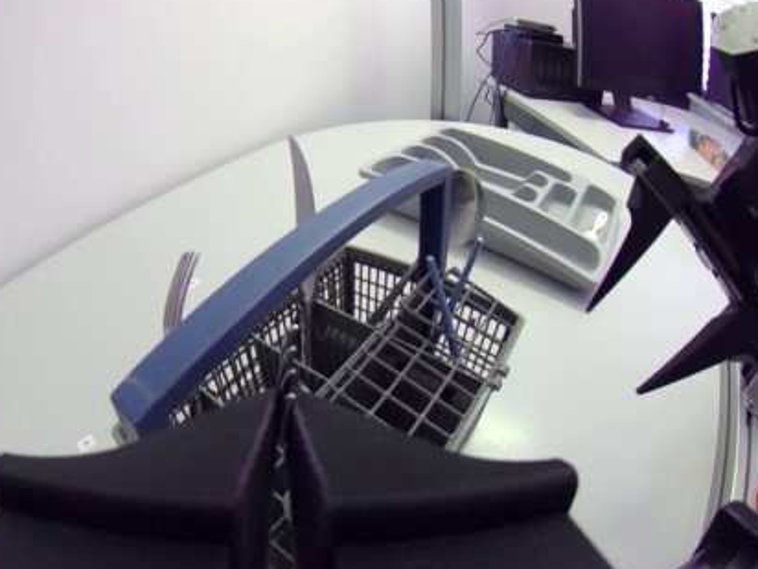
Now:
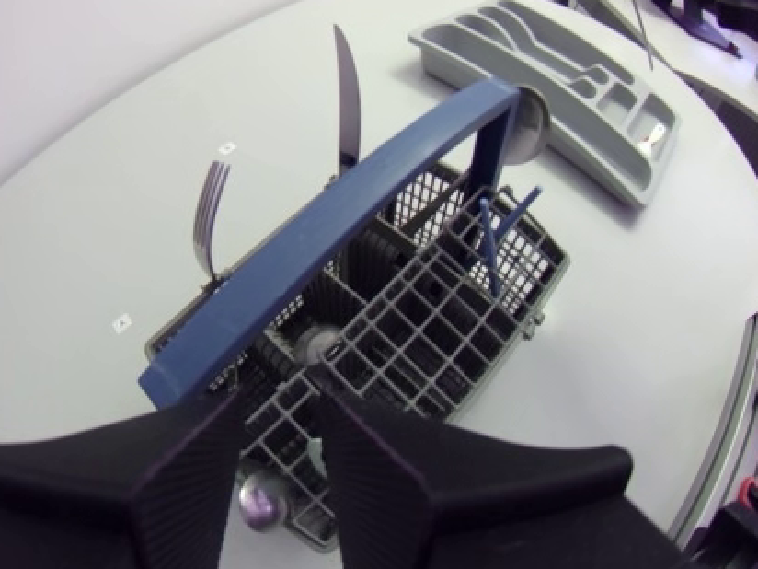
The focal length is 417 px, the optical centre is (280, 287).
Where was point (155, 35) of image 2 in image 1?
[126, 176]
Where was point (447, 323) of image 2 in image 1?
[414, 384]
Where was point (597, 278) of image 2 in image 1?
[557, 351]
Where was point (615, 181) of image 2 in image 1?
[564, 267]
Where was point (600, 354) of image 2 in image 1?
[577, 424]
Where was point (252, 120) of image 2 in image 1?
[216, 255]
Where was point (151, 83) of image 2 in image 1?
[121, 222]
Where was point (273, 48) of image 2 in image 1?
[234, 191]
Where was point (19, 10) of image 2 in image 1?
[5, 130]
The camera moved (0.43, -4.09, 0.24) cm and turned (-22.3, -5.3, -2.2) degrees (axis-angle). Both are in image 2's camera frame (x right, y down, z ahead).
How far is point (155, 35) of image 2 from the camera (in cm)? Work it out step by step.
In image 1: (126, 176)
Lens distortion: too large to triangulate
Depth by eye ≈ 56.6 cm
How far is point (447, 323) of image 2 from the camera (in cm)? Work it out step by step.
In image 1: (414, 384)
Lens distortion: too large to triangulate
Depth by eye ≈ 19.8 cm
